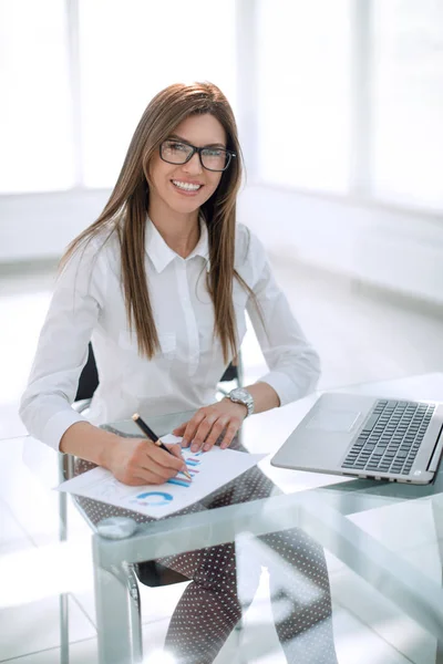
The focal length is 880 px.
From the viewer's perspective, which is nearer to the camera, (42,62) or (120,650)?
(120,650)

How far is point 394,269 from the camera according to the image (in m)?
5.05

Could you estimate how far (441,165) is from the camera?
4875mm

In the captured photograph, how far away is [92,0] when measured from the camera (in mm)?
4938

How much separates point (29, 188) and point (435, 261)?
2.43 m

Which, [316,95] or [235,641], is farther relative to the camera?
[316,95]

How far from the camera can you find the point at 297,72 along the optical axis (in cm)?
534

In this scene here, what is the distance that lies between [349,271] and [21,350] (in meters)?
2.02

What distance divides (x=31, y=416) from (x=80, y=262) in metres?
0.35

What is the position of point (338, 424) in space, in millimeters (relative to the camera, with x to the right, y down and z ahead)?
(214, 170, 1609)

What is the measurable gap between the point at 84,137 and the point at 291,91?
4.33 feet

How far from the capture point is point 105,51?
505 cm

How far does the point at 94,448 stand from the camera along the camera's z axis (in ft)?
4.81

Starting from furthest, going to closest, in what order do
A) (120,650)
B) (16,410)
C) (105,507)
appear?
(16,410)
(105,507)
(120,650)

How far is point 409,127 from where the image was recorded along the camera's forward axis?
4.91 m

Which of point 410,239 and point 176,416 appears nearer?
point 176,416

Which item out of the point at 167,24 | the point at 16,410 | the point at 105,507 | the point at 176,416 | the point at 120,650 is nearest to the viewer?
the point at 120,650

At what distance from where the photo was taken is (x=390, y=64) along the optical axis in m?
4.94

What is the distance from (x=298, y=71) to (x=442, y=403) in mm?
3983

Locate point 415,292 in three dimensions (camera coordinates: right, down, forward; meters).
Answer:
(1.10, -0.22, 4.98)

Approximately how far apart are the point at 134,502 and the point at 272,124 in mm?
4553

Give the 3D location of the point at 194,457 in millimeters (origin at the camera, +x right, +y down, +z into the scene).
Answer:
(-46, 211, 1472)

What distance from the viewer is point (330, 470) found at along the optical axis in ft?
4.61
